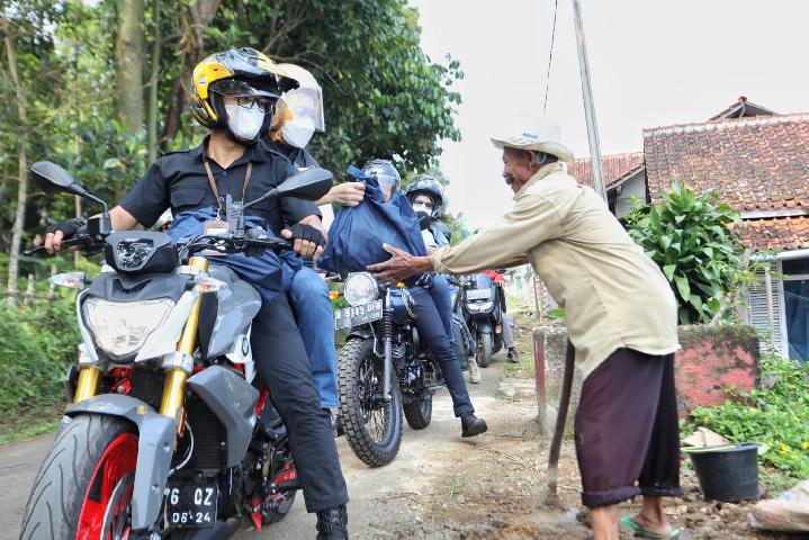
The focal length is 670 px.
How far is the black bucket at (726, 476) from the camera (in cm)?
318.9
